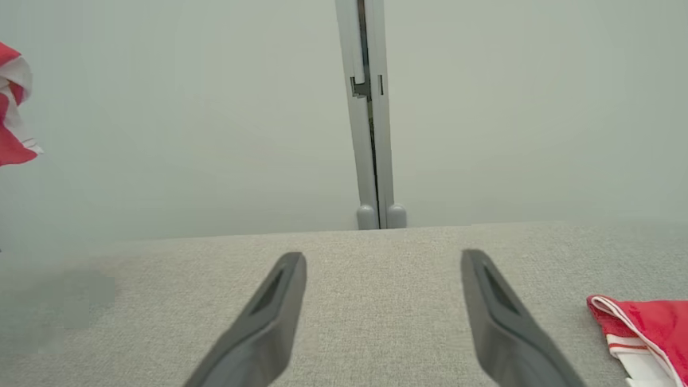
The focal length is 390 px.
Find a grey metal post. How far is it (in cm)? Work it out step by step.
Location: (365, 105)
Opposite edges: (347, 89), (388, 84)
Size in pixels = √((388 − 347)² + (89 − 84)²) = 41 px
Actual size ≈ 7.7 cm
Depth = focal length × actual size / size in pixels = 390 × 7.7 / 41 = 73.2 cm
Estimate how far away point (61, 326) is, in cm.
37.2
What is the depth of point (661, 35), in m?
0.63
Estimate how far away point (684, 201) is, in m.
0.76
